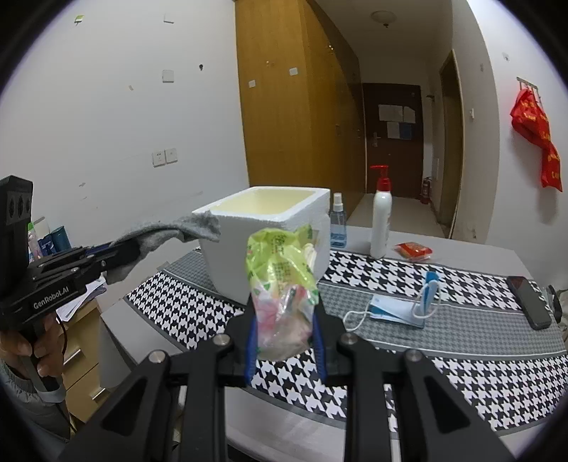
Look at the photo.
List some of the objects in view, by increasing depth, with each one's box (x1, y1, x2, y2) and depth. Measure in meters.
blue face mask: [343, 272, 439, 332]; 0.276 m
white foam box: [194, 186, 330, 304]; 0.282 m
white pump bottle: [370, 165, 392, 259]; 0.402 m
red snack packet: [394, 242, 432, 262]; 0.421 m
clear blue spray bottle: [330, 193, 347, 248]; 0.494 m
red fire extinguisher: [420, 177, 431, 204]; 3.063 m
brown door: [363, 84, 424, 198]; 3.145 m

